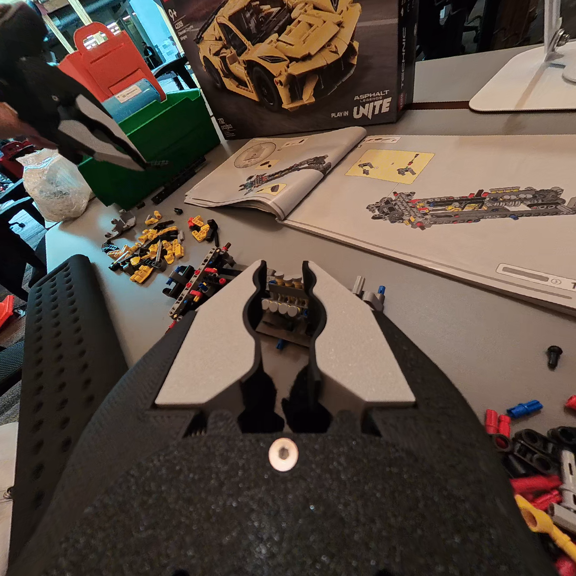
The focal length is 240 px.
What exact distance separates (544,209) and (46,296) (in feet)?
1.878

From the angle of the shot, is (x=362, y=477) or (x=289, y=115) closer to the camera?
(x=362, y=477)

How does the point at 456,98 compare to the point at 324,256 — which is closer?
the point at 324,256

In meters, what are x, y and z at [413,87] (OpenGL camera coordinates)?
(0.205, 0.326, -0.393)

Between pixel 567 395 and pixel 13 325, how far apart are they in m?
2.855

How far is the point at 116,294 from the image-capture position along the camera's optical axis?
331 millimetres

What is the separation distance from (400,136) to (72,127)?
1.410 ft

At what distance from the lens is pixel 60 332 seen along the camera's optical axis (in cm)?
28.4

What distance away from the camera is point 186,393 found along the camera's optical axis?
0.065 m

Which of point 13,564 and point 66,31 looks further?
point 66,31

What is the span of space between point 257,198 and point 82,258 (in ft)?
1.075

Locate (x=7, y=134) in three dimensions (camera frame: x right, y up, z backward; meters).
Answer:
(-0.364, 0.199, -0.314)

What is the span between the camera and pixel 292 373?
0.597ft

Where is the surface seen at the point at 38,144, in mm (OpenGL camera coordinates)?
(-356, 205, -345)

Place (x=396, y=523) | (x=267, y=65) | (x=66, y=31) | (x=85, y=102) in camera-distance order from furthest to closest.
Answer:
(x=66, y=31) → (x=267, y=65) → (x=85, y=102) → (x=396, y=523)

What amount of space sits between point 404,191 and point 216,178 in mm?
334

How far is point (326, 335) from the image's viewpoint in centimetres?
8.4

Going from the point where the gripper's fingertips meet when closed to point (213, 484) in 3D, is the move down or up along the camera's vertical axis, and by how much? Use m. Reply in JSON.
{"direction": "down", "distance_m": 0.052}

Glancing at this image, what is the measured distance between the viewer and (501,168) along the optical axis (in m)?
0.228

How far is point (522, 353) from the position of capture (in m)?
0.142

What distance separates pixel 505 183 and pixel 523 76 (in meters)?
0.218

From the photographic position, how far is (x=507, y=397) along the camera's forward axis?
0.436 feet

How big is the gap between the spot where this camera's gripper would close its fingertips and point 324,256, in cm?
9.9

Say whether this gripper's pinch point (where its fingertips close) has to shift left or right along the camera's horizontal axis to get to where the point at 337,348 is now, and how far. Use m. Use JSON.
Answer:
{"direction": "right", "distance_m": 0.017}

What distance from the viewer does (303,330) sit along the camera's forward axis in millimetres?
190

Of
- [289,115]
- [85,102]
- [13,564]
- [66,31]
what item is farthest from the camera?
[66,31]

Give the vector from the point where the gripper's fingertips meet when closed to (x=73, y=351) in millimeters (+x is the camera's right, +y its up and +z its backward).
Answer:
(-222, -82, -99)
